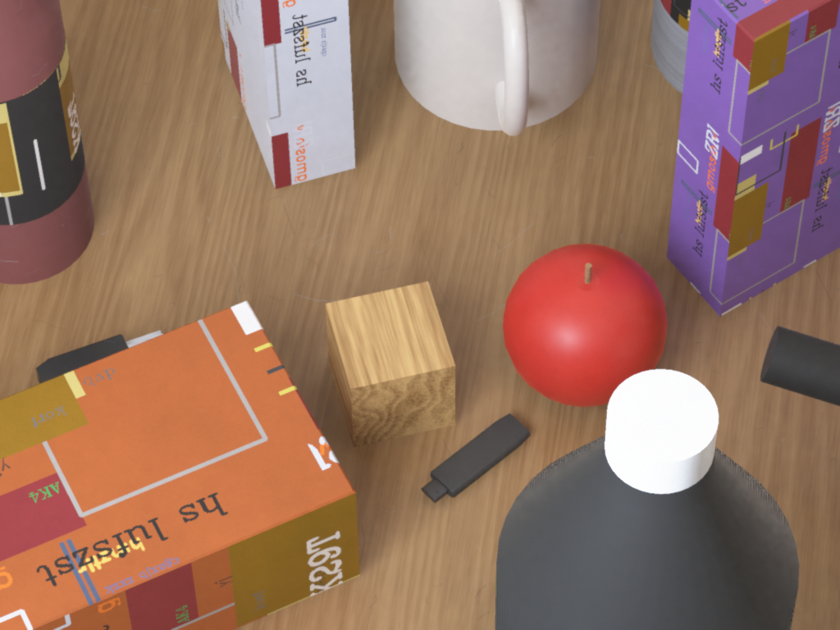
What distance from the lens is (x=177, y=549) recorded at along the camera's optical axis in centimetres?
109.2

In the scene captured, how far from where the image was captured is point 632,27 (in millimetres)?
1310

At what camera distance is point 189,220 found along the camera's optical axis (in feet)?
4.110

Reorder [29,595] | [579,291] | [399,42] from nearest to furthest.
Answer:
[29,595], [579,291], [399,42]

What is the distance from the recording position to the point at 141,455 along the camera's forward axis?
1.115 metres

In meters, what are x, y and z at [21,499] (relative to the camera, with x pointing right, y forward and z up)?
(-0.144, 1.105, -0.067)

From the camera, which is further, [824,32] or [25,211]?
[25,211]

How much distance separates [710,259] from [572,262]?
66 mm

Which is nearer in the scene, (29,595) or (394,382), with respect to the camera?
(29,595)

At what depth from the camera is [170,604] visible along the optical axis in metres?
1.106

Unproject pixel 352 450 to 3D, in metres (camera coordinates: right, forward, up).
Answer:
(-0.026, 1.188, -0.053)

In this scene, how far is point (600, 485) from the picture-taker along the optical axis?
2.769 feet

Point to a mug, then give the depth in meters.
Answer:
[496, 58], 1.240 meters

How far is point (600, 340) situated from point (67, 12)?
30.8 centimetres

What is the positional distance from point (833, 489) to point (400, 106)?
253mm

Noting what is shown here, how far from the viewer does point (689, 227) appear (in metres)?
1.206

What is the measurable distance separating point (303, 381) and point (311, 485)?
4.17 inches

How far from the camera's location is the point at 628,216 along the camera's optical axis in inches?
49.29
